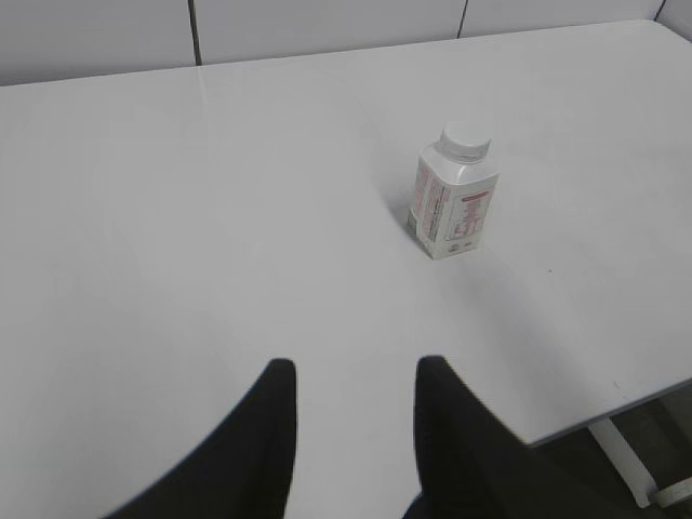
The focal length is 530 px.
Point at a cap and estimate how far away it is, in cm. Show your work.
Pixel: (465, 143)
Edge pixels: (440, 136), (487, 148)
Size in pixels = √((487 - 440)² + (148 - 136)²) = 49 px
True size ≈ 3.5 cm
Depth = focal length · true size / size in pixels = 530 · 3.5 / 49 = 37.9 cm
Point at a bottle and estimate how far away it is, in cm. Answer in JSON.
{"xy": [457, 173], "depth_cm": 39.3}
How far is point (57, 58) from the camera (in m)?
0.605
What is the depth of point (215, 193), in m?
0.491
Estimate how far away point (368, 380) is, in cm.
36.9
